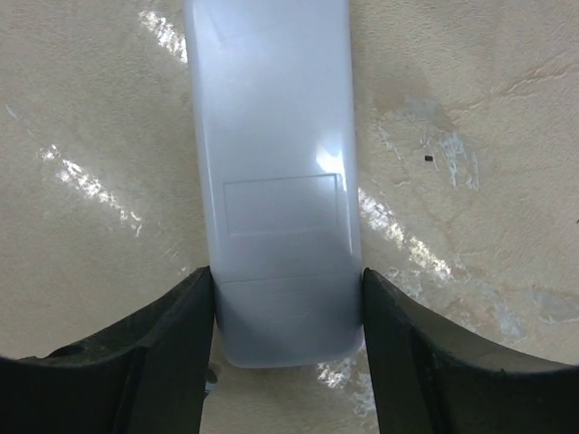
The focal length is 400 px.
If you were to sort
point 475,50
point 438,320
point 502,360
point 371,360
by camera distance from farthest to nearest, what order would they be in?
point 475,50, point 371,360, point 438,320, point 502,360

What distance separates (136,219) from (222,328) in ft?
0.173

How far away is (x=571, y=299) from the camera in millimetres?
162

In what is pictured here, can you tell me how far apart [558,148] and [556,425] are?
0.144 m

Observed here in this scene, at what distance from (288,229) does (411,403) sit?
0.219ft

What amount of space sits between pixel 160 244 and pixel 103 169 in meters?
0.034

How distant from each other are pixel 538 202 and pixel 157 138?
15.0cm

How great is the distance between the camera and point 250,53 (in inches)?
4.99

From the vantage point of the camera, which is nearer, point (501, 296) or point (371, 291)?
point (371, 291)

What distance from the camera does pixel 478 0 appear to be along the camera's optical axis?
5.72 inches

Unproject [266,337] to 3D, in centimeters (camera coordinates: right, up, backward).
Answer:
(-0.8, -4.2, -13.7)

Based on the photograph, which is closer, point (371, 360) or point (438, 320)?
point (438, 320)

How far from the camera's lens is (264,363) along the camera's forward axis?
0.456ft

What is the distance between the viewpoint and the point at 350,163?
0.133 meters

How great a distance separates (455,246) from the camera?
157 millimetres

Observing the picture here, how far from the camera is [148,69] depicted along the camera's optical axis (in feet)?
0.469

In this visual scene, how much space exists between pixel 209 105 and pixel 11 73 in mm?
75

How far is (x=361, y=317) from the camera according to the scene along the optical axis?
0.140 m

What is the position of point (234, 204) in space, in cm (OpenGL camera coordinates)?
(-1.8, 0.4, -13.2)

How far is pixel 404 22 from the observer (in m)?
0.145

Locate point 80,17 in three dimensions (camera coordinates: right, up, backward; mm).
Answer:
(-73, 70, -140)

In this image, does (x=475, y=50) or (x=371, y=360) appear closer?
(x=371, y=360)

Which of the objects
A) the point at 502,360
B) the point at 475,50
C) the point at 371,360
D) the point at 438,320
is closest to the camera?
the point at 502,360
